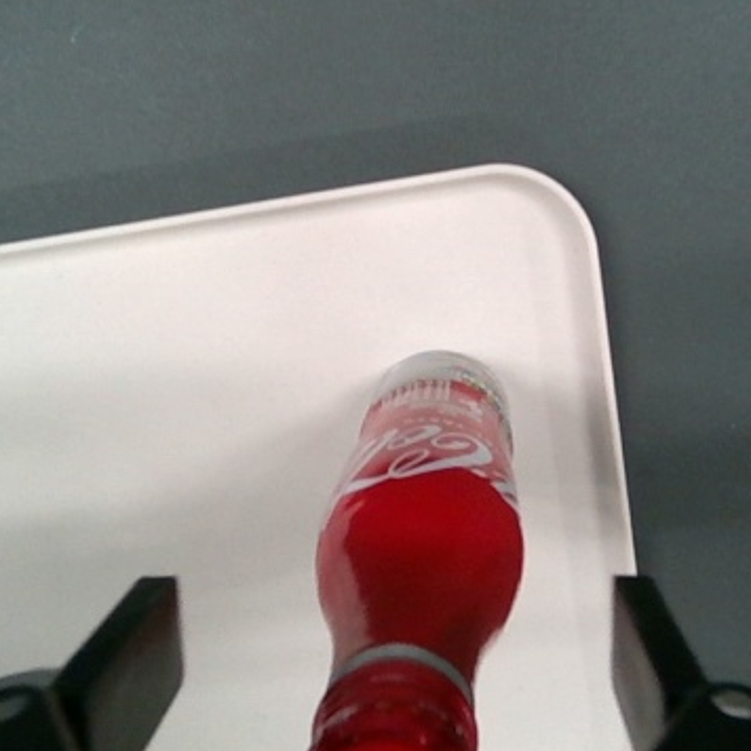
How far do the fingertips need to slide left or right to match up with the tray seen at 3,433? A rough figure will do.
The lateral shift required before the jaws line up with the tray seen at 3,433 is 16 cm left.
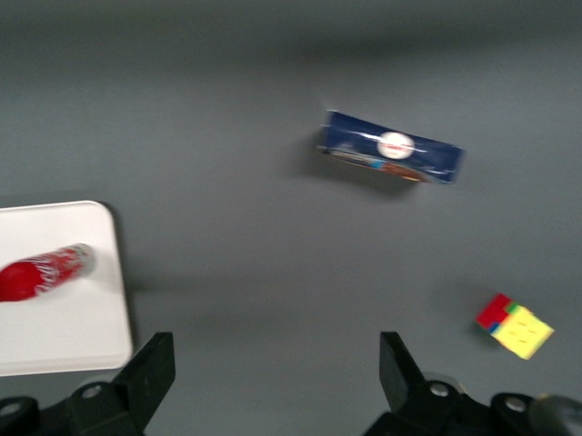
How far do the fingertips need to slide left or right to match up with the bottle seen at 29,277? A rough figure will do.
The lateral shift required before the jaws line up with the bottle seen at 29,277 is 32 cm left.
